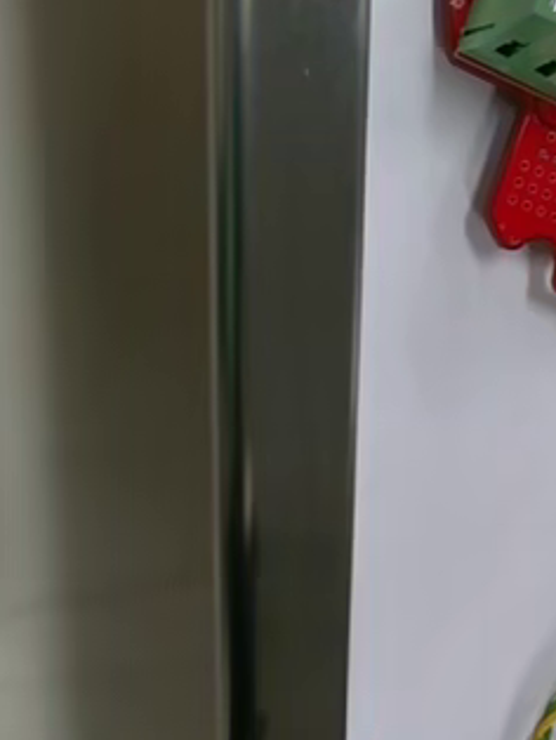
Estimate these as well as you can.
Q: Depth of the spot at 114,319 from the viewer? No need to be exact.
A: 11 cm
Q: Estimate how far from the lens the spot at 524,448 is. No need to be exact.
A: 14 cm
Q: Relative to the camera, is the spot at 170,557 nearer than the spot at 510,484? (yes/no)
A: yes
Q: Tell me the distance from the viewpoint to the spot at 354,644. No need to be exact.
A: 14 cm
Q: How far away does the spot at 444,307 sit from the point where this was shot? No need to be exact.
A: 13 cm
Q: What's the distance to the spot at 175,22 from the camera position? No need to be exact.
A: 11 cm
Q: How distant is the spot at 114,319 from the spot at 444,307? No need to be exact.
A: 5 cm
